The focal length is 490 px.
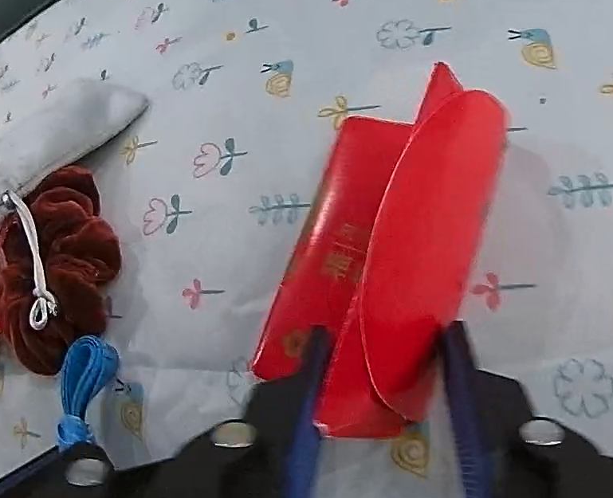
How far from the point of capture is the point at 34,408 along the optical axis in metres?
0.184

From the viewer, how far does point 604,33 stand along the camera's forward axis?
137 mm

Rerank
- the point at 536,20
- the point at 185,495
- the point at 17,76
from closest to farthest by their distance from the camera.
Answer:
the point at 185,495
the point at 536,20
the point at 17,76

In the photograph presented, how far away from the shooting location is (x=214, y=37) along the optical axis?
0.701ft

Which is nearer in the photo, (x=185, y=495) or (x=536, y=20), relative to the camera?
(x=185, y=495)

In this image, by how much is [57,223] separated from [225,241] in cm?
7.0

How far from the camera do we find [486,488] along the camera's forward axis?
0.067 m

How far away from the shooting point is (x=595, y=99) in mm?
132

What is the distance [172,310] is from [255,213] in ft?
0.147

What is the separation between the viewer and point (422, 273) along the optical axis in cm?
11.5

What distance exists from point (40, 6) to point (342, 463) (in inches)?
33.39

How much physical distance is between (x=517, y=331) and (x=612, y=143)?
6.5cm

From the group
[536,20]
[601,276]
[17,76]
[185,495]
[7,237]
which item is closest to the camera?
[185,495]

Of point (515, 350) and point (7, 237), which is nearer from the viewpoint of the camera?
point (515, 350)

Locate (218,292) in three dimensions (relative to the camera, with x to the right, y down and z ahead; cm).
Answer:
(-2.9, 1.4, 16.3)

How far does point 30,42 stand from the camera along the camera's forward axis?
313mm

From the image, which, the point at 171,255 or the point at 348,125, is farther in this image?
the point at 171,255

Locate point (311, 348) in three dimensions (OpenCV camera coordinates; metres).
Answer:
(0.001, 0.022, 0.107)

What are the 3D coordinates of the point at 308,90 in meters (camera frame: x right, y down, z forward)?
(0.000, -0.059, 0.178)

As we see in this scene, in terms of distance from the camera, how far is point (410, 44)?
167 mm

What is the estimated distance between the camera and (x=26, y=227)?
0.552 ft

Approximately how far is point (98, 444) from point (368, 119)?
0.151 meters

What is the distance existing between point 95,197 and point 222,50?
0.085 meters
